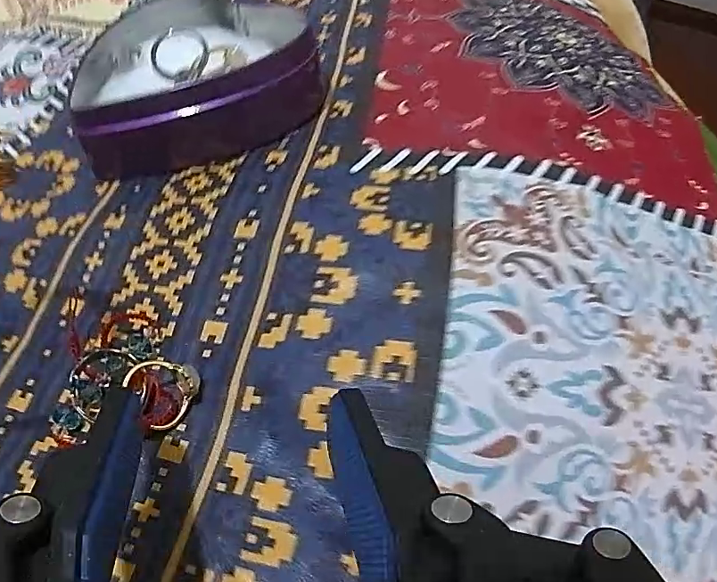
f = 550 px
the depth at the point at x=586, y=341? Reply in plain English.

It's 14.2cm away.

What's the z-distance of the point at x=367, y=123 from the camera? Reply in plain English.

About 20.2cm from the camera.

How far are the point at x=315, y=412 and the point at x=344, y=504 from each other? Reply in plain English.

The distance is about 3.8cm.

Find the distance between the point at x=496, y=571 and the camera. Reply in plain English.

It's roughly 7.0cm from the lens.

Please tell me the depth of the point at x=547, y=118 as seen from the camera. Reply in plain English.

Around 20.1cm.

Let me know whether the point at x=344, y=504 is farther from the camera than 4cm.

Yep.

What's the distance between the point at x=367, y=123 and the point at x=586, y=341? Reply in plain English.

Looks like 11.3cm.

